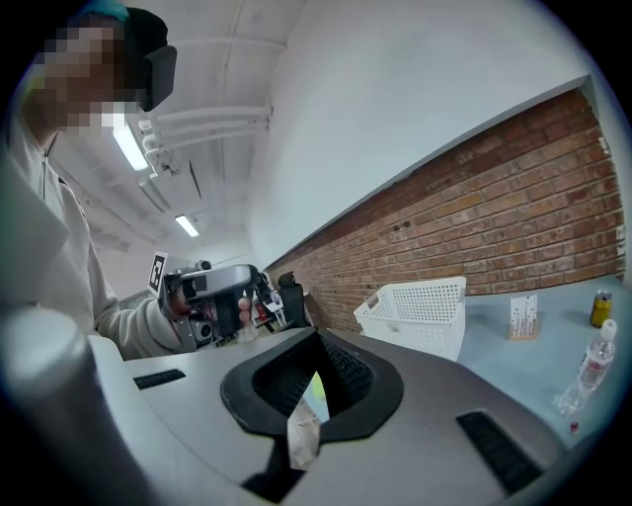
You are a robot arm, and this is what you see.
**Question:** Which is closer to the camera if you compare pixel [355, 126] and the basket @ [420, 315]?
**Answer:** The basket @ [420, 315].

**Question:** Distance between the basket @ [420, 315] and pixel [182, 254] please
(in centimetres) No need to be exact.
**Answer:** 519 cm.

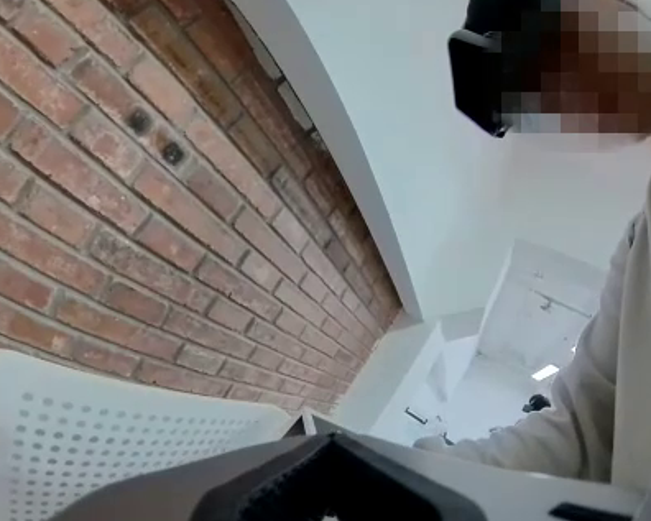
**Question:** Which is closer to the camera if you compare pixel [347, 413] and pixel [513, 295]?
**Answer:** Pixel [347, 413].

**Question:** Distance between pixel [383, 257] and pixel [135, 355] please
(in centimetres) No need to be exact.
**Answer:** 71 cm.

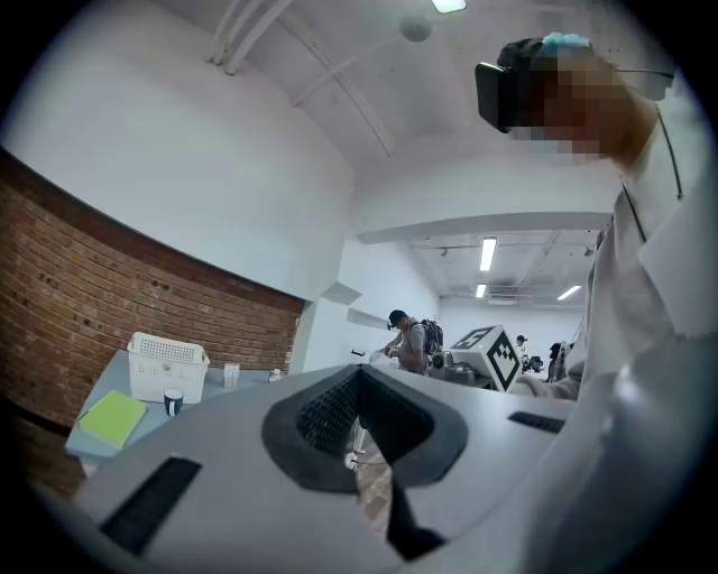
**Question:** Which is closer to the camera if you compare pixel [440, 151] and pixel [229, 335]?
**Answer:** Pixel [229, 335].

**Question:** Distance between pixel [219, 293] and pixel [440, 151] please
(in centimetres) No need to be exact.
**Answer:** 234 cm.

